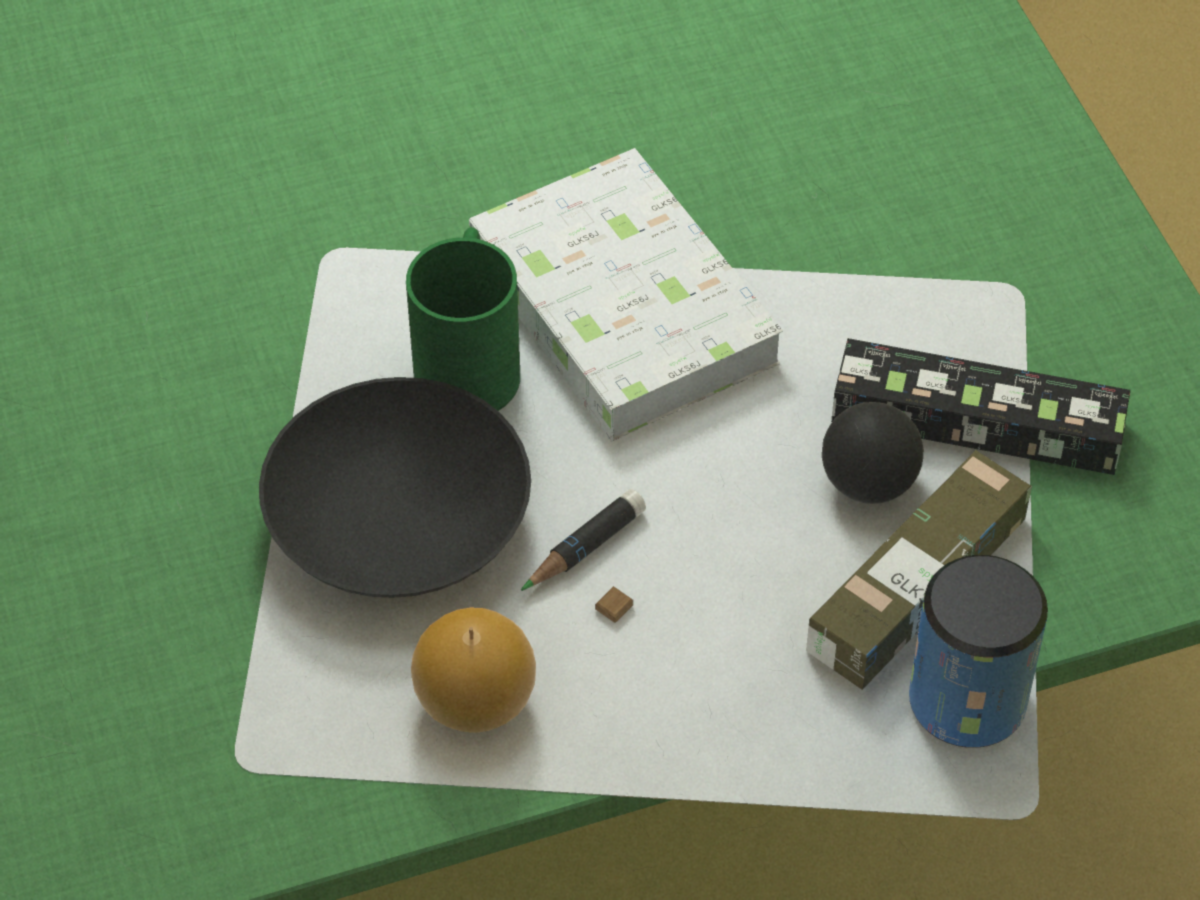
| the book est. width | 0.5ft |
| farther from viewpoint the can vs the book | The book |
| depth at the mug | 6.0ft |
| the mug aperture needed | 0.2ft |
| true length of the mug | 0.3ft |
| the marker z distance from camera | 6.0ft |
